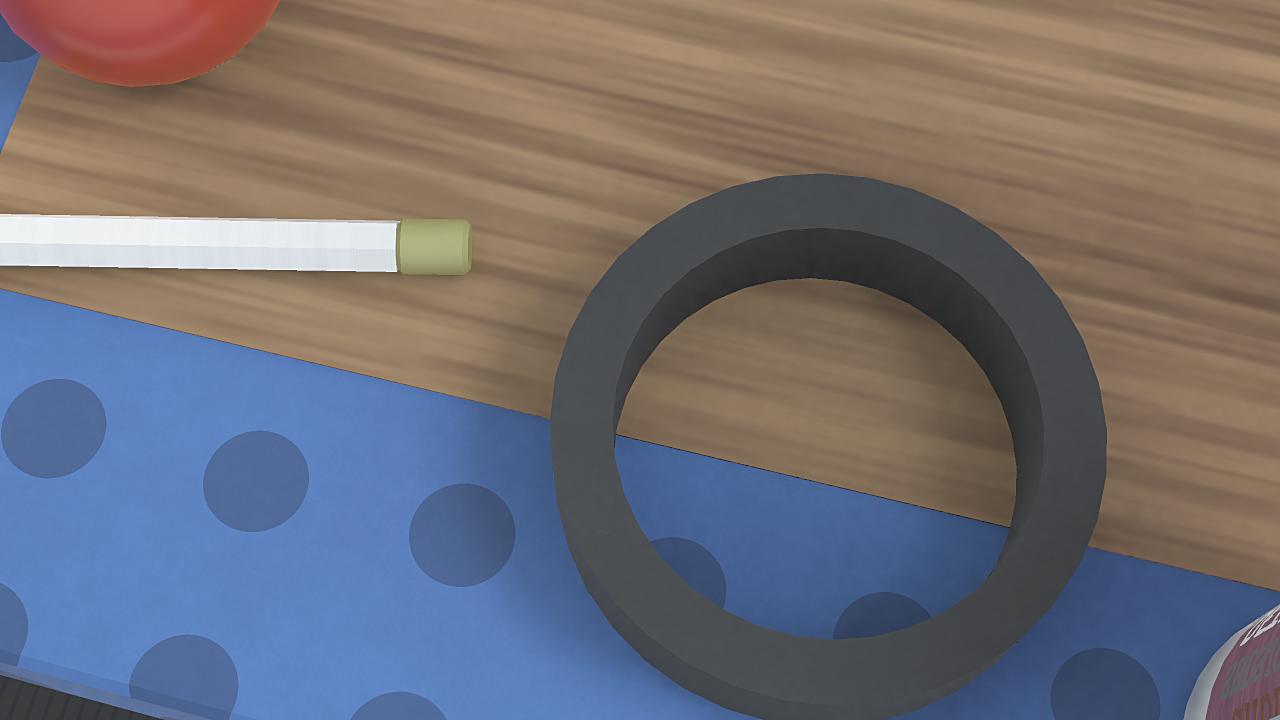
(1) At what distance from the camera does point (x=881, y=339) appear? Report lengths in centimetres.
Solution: 35.0 centimetres
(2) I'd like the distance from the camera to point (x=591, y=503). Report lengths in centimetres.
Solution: 31.4 centimetres
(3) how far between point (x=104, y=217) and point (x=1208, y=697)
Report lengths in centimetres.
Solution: 22.2 centimetres
